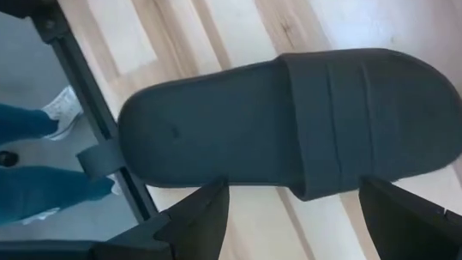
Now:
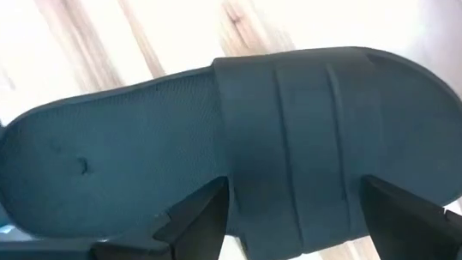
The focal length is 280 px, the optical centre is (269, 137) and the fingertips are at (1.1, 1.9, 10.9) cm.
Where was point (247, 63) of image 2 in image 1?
[307, 59]
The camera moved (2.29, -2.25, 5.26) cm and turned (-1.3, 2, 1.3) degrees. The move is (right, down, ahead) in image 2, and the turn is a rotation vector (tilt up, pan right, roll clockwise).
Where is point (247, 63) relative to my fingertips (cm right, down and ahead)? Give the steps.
In image 1: (307, 59)
Lens distortion: small
Without the rotation = (307, 59) rotated by (1.3, -2, -1.3) degrees = (295, 52)
Shift in x = 295 − 247 = 48 px
Pixels from centre = 295 − 269 = 26 px
Depth = (focal length × move right − pixels from centre × move ahead) / shift = (280 × 2.29 − 26 × 5.26) / 48 = (641.2 − 136.76) / 48 = 504.44 / 48 = 10.5 cm
Right of the camera = (x − centre x) × depth / focal length = (247 − 269) × 10.5 / 280 = -0.8 cm
Down from the camera = (y − centre y) × depth / focal length = (63 − 137) × 10.5 / 280 = -2.8 cm
From the fingertips = (right, down, depth) − fingertips = (-0.8, -2.8, 10.5) − (1.1, 1.9, 10.9) = (-1.9, -4.7, -0.4) cm
Would the fingertips close on that exact spot? no
